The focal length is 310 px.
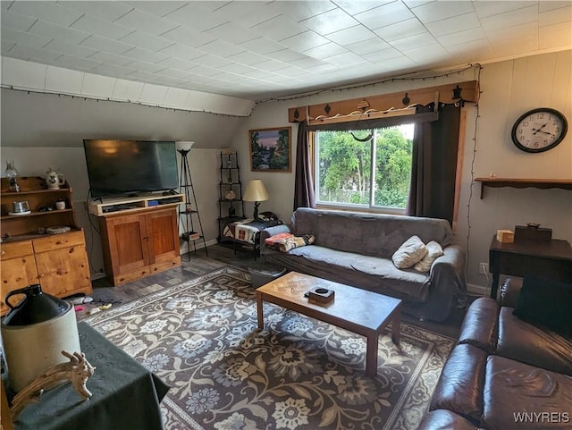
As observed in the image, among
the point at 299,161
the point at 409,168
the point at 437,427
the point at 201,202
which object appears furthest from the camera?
the point at 201,202

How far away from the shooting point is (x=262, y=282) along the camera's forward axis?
3445mm

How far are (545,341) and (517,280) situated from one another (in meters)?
0.71

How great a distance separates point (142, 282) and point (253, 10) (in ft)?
10.8

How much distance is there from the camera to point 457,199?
3.30 m

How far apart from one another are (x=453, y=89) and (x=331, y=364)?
285cm

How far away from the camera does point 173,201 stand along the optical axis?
4.34 m

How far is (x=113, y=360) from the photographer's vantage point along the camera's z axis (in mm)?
1170

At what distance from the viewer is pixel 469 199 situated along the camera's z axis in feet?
10.7

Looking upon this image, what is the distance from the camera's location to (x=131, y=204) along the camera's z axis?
396 centimetres

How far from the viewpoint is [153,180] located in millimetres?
4129

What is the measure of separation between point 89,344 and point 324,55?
2.62 metres

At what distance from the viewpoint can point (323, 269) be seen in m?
3.40

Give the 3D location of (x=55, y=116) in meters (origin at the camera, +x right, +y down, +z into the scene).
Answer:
(-2.44, -1.04, 3.28)

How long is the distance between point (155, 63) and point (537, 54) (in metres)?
3.40

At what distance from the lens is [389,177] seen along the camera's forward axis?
12.5ft

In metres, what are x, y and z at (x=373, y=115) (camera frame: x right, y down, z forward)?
(1.04, -1.19, 3.70)

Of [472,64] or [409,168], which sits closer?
[472,64]

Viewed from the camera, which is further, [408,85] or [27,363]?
[408,85]

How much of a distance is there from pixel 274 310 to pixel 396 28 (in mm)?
2576

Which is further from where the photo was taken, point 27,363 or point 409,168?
point 409,168

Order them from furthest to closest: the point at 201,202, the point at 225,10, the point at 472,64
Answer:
1. the point at 201,202
2. the point at 472,64
3. the point at 225,10

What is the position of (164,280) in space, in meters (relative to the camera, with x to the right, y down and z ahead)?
(-1.53, 0.82, 3.90)
